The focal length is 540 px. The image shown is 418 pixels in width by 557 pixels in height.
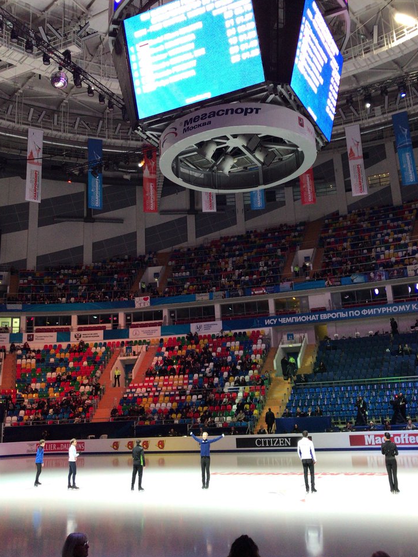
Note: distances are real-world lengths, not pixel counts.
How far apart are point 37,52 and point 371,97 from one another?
18173 mm

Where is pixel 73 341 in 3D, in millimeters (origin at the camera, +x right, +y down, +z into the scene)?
(-10120, 4689, 40445)

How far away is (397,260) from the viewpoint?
3546 cm

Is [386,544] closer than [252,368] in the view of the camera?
Yes

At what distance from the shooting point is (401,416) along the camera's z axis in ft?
80.0

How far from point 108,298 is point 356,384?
841 inches

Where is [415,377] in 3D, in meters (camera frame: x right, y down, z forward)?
(10.37, 4.96, 27.16)

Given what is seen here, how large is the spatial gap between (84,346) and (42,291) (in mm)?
6412

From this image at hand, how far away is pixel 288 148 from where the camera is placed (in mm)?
13164

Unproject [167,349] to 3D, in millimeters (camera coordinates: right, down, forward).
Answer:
(-2888, 4923, 37871)

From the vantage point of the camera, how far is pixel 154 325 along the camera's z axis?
40785 millimetres

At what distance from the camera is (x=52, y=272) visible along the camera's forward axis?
44.5 m

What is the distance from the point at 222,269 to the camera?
42728mm

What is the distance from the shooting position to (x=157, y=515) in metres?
11.2

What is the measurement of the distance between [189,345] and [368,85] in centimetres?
2011

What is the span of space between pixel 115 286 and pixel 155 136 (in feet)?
103

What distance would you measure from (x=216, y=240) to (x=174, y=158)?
33354mm

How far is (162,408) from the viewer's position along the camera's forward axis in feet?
101

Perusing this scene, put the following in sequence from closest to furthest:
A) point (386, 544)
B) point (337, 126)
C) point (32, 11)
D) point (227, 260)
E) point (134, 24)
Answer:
point (386, 544) < point (134, 24) < point (32, 11) < point (337, 126) < point (227, 260)

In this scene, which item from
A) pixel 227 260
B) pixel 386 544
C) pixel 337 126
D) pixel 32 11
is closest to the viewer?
pixel 386 544

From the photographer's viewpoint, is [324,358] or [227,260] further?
[227,260]

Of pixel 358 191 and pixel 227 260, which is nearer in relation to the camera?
pixel 358 191

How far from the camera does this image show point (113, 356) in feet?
128
